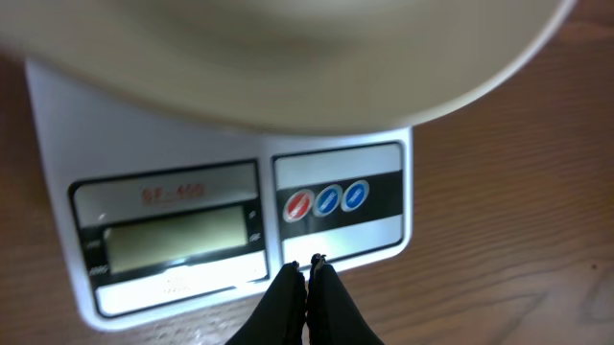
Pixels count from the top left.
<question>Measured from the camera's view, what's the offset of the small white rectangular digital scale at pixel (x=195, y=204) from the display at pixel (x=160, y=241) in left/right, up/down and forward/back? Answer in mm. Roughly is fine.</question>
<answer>right by 13 millimetres, then up by 14 millimetres, then forward by 3 millimetres</answer>
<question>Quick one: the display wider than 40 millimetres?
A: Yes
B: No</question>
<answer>B</answer>
